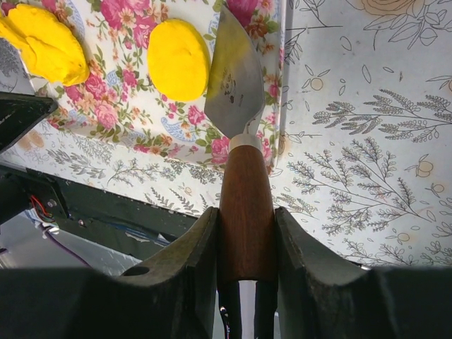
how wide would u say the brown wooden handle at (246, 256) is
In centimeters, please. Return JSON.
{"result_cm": 2.2}

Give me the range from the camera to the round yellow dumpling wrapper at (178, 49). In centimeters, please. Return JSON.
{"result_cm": 24.5}

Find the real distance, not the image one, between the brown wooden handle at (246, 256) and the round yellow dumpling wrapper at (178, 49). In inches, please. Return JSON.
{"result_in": 7.7}

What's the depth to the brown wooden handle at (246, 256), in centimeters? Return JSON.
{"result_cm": 10.8}

